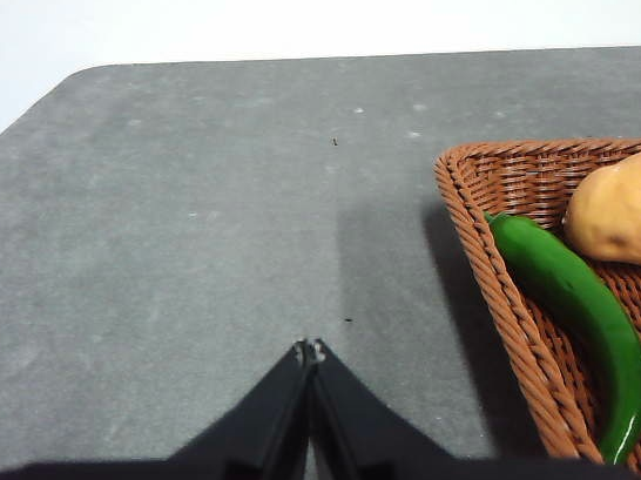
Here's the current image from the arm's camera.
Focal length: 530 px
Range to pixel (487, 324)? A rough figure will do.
0.30 m
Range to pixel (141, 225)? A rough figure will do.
0.39 m
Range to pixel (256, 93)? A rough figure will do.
0.62 m
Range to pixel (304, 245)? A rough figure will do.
0.36 m
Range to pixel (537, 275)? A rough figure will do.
0.28 m
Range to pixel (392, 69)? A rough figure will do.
0.68 m
